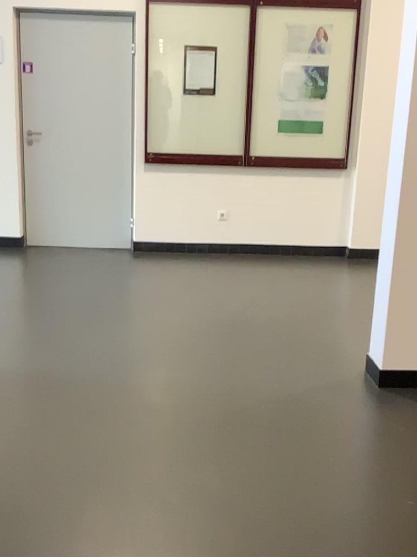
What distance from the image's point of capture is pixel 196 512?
9.97 ft

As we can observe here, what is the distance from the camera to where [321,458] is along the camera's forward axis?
3.57 meters

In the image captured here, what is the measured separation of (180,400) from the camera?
13.6ft

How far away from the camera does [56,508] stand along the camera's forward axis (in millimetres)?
3022

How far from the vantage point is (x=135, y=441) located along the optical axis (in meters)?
3.64

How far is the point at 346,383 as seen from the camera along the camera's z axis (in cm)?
454
